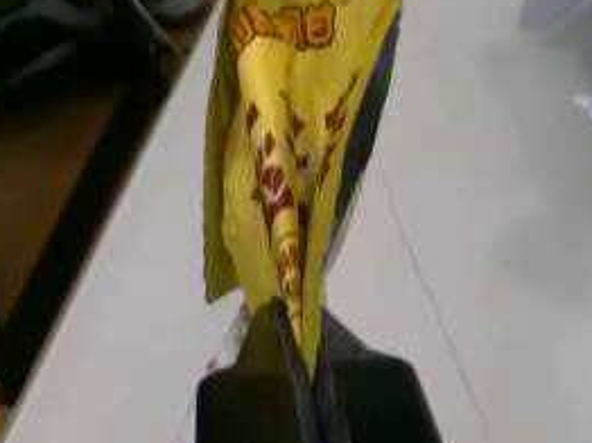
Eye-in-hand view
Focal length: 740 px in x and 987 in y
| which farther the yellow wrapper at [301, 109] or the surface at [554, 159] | the surface at [554, 159] |
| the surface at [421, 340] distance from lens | 26cm |
